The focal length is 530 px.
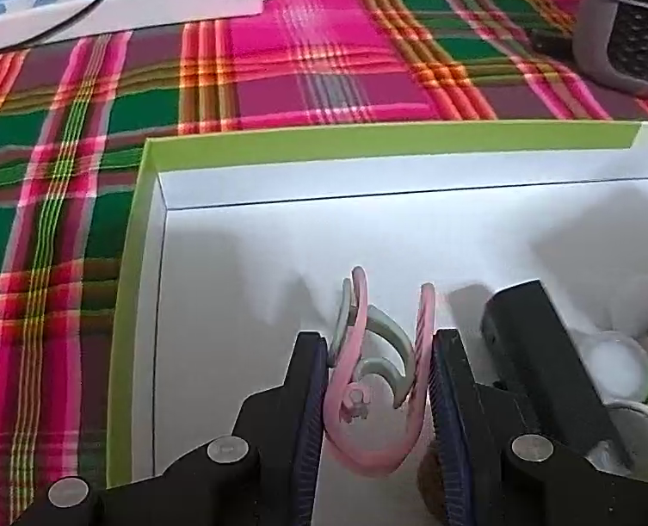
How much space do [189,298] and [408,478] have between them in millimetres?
92

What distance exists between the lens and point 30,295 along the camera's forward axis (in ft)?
0.579

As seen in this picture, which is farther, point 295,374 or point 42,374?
point 42,374

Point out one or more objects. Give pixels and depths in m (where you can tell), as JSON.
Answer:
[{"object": "white tray box", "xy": [419, 144], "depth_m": 0.193}, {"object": "pink clip", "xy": [376, 393]}]

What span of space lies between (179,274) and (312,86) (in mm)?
135

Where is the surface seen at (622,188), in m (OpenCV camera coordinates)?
(0.139, -0.033, 0.219)

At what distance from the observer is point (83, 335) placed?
0.549 feet

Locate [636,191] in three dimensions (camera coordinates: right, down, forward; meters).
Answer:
(0.147, -0.032, 0.218)

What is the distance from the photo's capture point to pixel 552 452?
3.02 inches

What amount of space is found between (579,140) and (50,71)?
29.7 cm

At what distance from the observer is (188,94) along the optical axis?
0.260 meters

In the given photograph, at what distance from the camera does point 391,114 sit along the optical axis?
0.834 ft

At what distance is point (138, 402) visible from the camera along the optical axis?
5.39 inches

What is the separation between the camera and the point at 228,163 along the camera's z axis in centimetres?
18.8

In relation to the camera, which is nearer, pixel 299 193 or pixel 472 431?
pixel 472 431

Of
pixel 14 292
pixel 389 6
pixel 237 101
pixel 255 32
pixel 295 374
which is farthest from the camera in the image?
pixel 389 6

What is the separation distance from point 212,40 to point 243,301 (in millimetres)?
192

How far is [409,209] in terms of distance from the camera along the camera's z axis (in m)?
0.207
